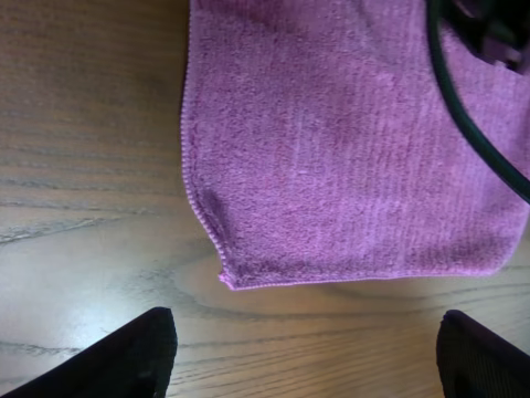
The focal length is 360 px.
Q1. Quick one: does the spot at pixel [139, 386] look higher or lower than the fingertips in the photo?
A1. Lower

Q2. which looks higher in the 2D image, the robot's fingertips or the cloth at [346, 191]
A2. The cloth at [346, 191]

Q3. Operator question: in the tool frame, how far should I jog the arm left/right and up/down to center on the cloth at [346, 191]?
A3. Right 3.0cm / down 3.0cm

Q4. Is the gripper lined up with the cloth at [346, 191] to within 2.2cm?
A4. No

